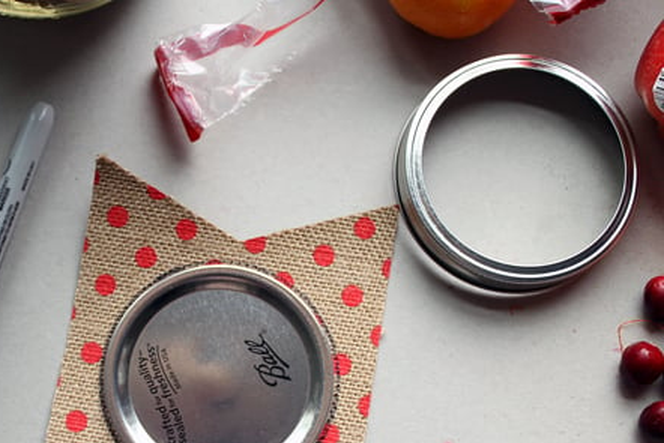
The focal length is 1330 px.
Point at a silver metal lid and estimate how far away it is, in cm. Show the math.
Pixel: (452, 244)
Edges: (428, 253), (609, 96)
Apparent size = √((609 − 428)² + (253 − 96)²) = 240 px
True size ≈ 8.7 cm
Distance from the camera = focal length × true size ÷ apparent size = 1330 × 8.7 ÷ 240 = 48.2 cm
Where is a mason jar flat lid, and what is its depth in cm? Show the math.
Pixel: (218, 379)
Edges: (107, 415), (329, 346)
Apparent size = √((329 − 107)² + (415 − 346)²) = 232 px
True size ≈ 8.5 cm
Distance from the camera = focal length × true size ÷ apparent size = 1330 × 8.5 ÷ 232 = 48.7 cm
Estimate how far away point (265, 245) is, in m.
0.492
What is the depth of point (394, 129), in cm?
49.8
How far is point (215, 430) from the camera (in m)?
0.484
